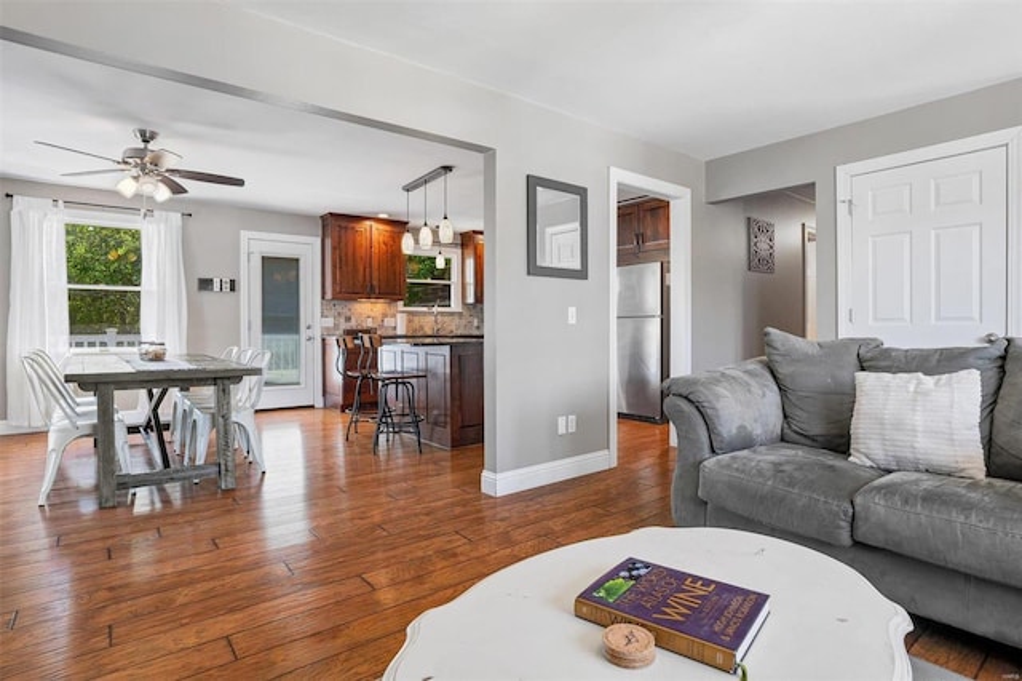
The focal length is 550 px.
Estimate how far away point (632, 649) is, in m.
0.869
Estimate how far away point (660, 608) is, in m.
0.976
